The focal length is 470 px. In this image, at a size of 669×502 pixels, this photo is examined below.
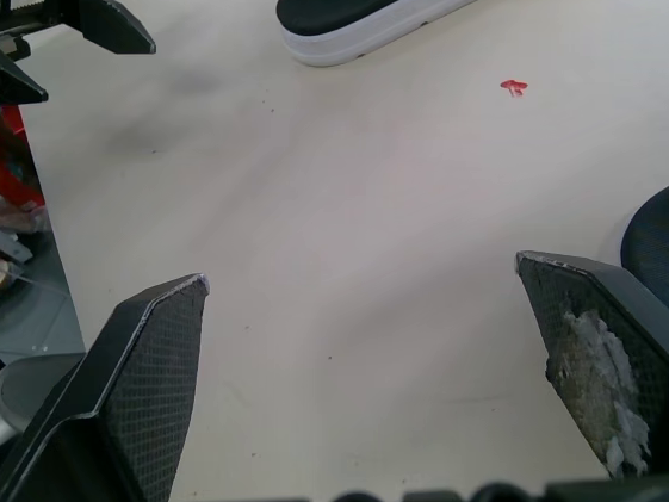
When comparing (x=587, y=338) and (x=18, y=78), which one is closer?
(x=587, y=338)

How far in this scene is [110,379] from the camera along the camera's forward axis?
62 mm

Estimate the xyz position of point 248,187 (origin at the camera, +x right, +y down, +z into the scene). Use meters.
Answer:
(-0.048, -0.035, 0.260)

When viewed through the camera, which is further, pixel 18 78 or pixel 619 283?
pixel 18 78

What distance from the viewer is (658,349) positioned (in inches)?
2.45

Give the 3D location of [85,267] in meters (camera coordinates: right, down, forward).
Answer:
(-0.145, 0.010, 0.269)

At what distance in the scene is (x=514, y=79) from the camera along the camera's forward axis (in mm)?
245

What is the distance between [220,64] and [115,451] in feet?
1.049

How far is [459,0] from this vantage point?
0.919 ft

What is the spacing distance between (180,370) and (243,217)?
171 millimetres

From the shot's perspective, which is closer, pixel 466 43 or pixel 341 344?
pixel 341 344

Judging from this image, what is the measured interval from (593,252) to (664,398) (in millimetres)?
131

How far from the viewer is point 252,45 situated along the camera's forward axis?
33.4 cm

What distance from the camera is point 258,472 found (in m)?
0.176

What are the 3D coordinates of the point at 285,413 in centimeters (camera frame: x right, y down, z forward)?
(-1.9, 6.4, 18.5)

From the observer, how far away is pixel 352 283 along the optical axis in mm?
207

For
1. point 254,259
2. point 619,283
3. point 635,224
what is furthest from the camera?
point 254,259

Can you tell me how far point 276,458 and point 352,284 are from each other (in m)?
0.076

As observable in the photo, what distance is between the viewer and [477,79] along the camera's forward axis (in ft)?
0.831

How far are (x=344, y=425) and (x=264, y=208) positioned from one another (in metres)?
0.121

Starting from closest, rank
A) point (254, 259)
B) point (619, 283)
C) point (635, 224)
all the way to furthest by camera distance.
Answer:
point (619, 283)
point (635, 224)
point (254, 259)

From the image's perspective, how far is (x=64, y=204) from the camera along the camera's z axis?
306 mm

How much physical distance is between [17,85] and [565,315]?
0.284 m
